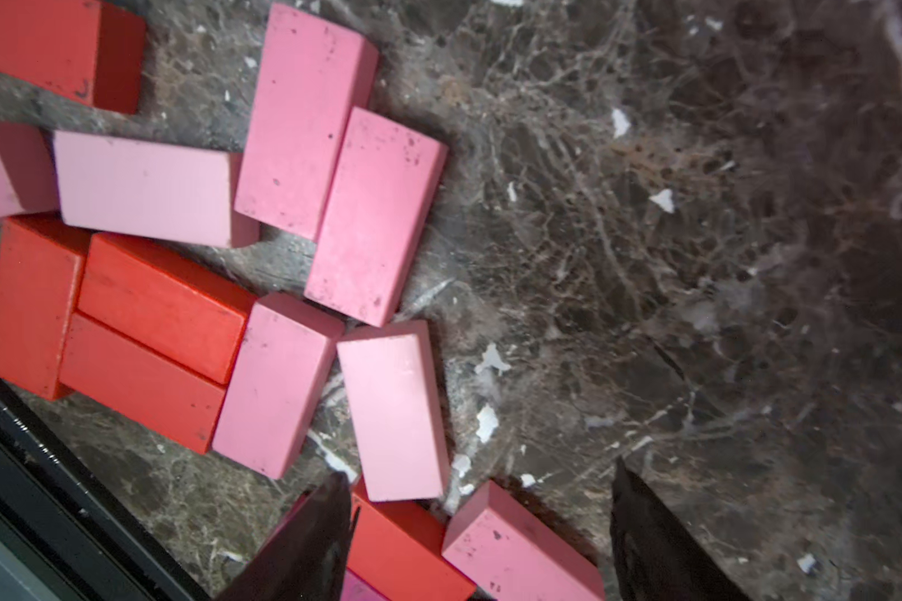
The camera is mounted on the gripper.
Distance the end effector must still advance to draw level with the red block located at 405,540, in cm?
That'd be 2.4 centimeters.
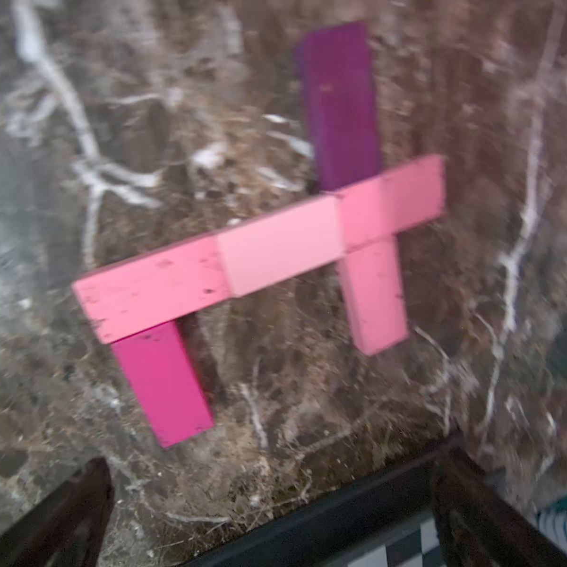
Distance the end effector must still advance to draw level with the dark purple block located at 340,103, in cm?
That'd be 9.8 centimeters.
